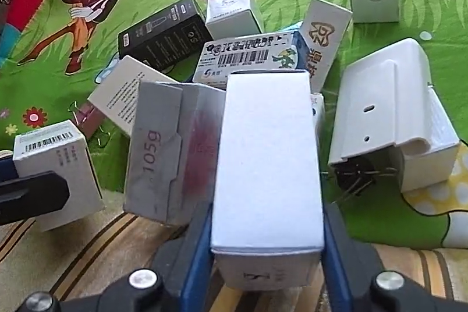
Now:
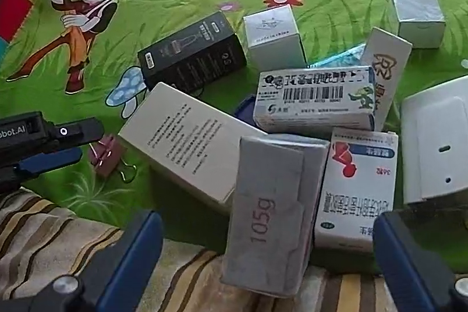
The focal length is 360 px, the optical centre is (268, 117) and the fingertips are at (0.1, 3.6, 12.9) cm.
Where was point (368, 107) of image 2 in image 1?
[287, 67]
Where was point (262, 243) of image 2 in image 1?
[151, 173]
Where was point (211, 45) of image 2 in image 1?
[176, 24]
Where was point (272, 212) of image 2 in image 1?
[158, 143]
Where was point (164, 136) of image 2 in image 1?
[120, 99]
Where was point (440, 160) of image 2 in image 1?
[363, 120]
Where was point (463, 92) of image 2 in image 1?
[398, 55]
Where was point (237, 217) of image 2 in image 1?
[134, 149]
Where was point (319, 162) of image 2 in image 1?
[196, 97]
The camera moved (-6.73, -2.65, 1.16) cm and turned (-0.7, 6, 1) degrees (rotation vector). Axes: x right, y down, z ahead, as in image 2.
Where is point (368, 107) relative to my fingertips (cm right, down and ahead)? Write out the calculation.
Same point in image 1: (287, 67)
Lens distortion: small
With the camera's turn undone = (287, 67) rotated by (0.7, -6, -1) degrees = (248, 63)
Parallax in x = 248 − 368 = -120 px
Pixels from centre = 248 − 268 = -20 px
Depth = (focal length × move right − pixels from centre × move ahead) ÷ parallax = (360 × (-6.73) − (-20) × 1.16) ÷ (-120) = (-2422.8 − (-23.2)) ÷ (-120) = -2399.6 ÷ (-120) = 20.0 cm
Right of the camera ≈ 5.7 cm
Down from the camera ≈ -0.6 cm
From the fingertips = (right, down, depth) − fingertips = (5.7, -0.6, 20.0) − (0.1, 3.6, 12.9) = (5.6, -4.2, 7.1) cm
Would the fingertips close on that exact spot? no
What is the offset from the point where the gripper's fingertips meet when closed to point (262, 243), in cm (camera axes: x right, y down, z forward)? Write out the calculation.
Same point in image 1: (151, 173)
Lens distortion: small
With the camera's turn undone = (151, 173) rotated by (0.7, -6, -1) degrees = (109, 173)
Parallax in x = 109 − 262 = -153 px
Pixels from centre = 109 − 268 = -159 px
Depth = (focal length × move right − pixels from centre × move ahead) ÷ parallax = (360 × (-6.73) − (-159) × 1.16) ÷ (-153) = (-2422.8 − (-184.44)) ÷ (-153) = -2238.36 ÷ (-153) = 14.6 cm
Right of the camera ≈ -0.3 cm
Down from the camera ≈ 5.3 cm
From the fingertips = (right, down, depth) − fingertips = (-0.3, 5.3, 14.6) − (0.1, 3.6, 12.9) = (-0.4, 1.7, 1.7) cm
Would the fingertips close on that exact spot? no
